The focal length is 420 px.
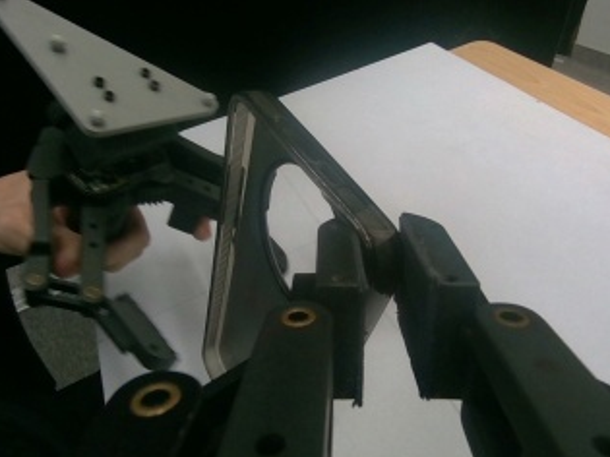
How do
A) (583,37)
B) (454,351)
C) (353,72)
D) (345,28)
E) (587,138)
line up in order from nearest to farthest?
(454,351) < (587,138) < (353,72) < (345,28) < (583,37)

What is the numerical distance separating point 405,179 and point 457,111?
131 mm

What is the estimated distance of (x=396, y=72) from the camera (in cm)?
54.9

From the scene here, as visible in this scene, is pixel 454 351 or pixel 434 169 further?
pixel 434 169

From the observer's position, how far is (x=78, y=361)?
1124 mm

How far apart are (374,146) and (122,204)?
0.291 metres

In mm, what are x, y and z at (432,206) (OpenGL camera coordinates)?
(117, 20, -376)

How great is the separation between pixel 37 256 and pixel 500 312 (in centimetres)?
20.9

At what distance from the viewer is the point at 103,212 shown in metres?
0.215

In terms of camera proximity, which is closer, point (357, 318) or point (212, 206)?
point (357, 318)

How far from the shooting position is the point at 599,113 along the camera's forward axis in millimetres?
460

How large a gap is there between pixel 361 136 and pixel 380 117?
4.2cm

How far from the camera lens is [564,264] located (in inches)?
12.19

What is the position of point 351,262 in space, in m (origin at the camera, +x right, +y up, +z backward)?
(0.010, -0.007, -0.084)

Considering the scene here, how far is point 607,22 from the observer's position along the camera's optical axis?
4.901ft

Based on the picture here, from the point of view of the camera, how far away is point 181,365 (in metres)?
0.310

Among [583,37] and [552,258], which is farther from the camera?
[583,37]

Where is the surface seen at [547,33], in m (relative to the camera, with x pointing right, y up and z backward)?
(0.733, 0.590, -1.213)

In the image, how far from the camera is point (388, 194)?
39.5 cm

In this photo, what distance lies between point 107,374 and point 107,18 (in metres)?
0.572

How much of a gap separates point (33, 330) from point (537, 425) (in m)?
1.436

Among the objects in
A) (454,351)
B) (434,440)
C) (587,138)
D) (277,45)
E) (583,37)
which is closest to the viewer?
(454,351)

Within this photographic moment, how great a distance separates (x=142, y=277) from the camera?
375 millimetres
